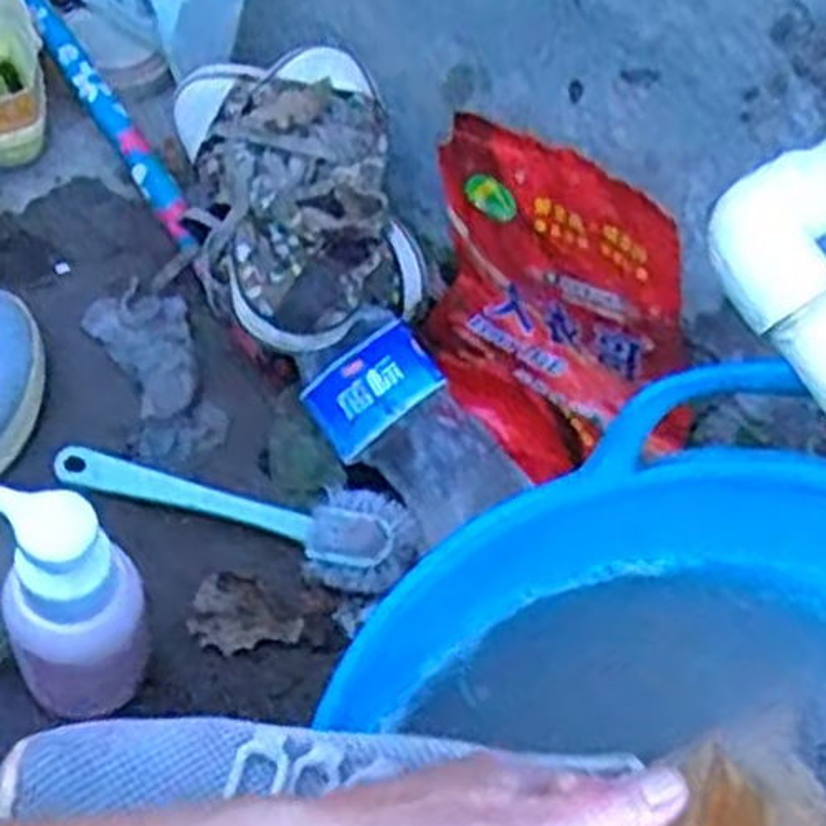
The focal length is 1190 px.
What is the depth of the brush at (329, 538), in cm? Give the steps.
Edge pixels: (57, 481), (417, 536)
Physical span across the line of sight ≈ 20.9 cm
Span in pixels = √((417 - 57)² + (536 - 481)²) = 364 px
Distance = focal length × physical span / span in pixels = 1190 × 20.9 / 364 = 68.3 cm
